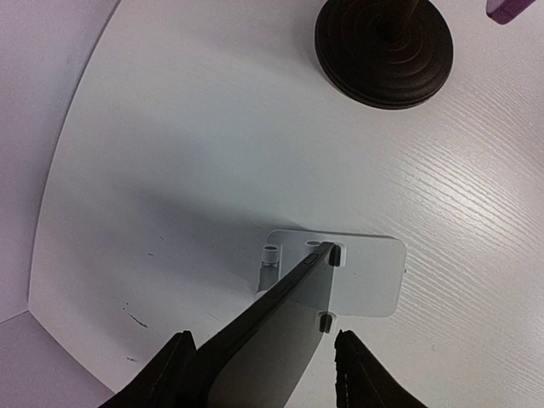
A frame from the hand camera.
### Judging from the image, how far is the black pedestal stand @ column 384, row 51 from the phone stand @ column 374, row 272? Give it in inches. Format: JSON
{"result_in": 6.6}

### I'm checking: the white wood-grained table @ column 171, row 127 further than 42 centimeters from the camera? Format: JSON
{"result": false}

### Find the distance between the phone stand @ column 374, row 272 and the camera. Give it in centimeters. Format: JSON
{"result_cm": 20.7}

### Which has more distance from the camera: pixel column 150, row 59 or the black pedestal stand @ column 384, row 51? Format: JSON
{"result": "pixel column 150, row 59"}

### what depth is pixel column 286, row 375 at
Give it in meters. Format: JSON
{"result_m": 0.116}

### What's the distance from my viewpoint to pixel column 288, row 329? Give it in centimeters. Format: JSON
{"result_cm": 10.7}

